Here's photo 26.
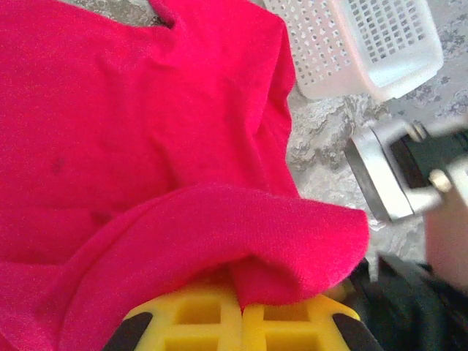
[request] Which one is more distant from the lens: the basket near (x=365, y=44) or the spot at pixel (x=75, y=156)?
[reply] the basket near (x=365, y=44)
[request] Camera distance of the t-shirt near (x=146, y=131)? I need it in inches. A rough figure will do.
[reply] around 10 inches
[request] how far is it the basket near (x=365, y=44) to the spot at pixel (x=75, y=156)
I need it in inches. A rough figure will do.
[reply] around 19 inches
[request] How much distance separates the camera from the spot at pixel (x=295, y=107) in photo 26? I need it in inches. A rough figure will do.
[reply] around 15 inches
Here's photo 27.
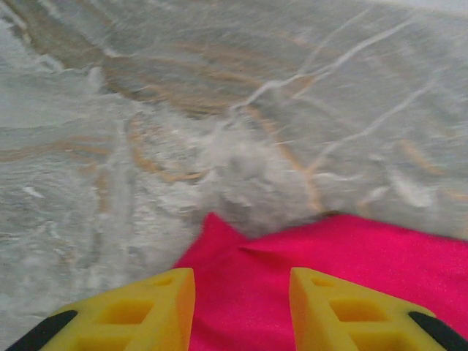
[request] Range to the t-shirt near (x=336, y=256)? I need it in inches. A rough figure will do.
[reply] around 6 inches
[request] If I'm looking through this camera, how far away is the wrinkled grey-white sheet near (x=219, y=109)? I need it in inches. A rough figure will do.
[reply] around 6 inches
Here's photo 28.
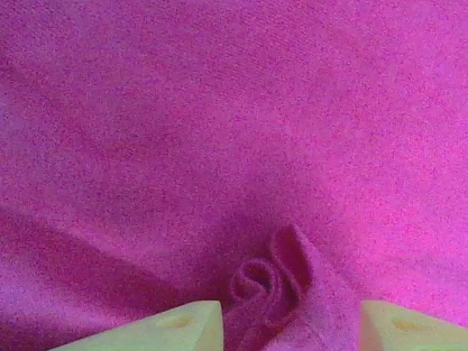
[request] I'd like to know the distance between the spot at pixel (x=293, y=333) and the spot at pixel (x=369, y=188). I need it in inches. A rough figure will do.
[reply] around 2 inches
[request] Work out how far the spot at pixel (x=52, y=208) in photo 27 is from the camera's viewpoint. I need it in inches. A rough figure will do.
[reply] around 6 inches
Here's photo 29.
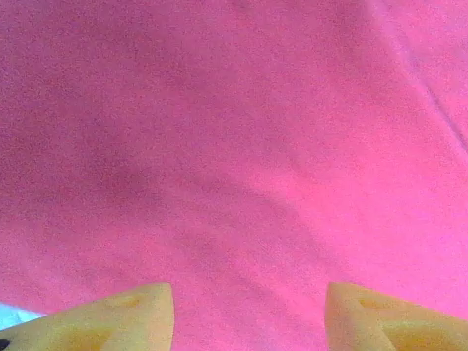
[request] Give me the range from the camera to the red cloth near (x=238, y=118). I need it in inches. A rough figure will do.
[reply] around 4 inches
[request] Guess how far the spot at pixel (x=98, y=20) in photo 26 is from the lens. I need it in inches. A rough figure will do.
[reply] around 9 inches
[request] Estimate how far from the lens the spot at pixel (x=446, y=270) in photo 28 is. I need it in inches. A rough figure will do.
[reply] around 6 inches
